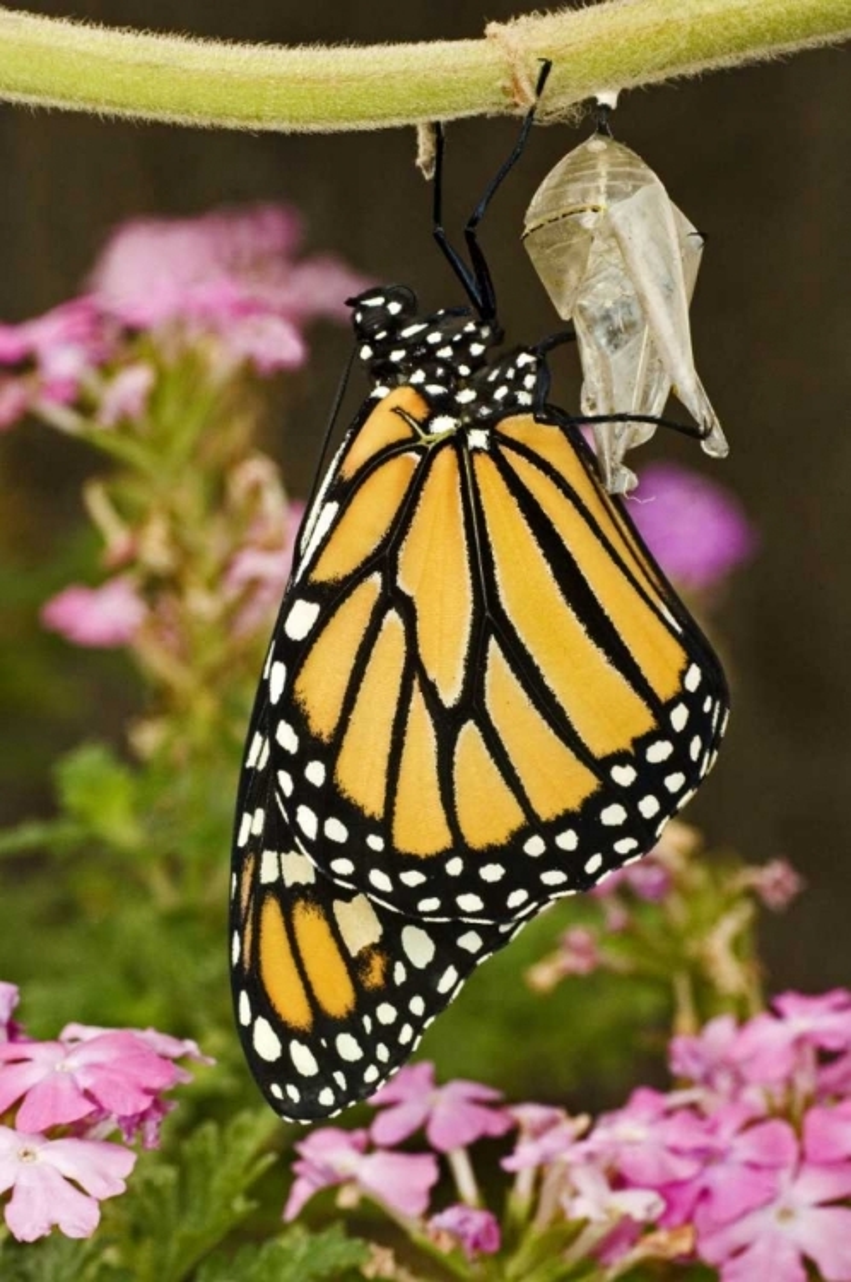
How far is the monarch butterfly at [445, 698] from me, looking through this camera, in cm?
Close to 22 centimetres.
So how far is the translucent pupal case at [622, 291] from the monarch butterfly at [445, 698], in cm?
Around 4 centimetres, point to point.
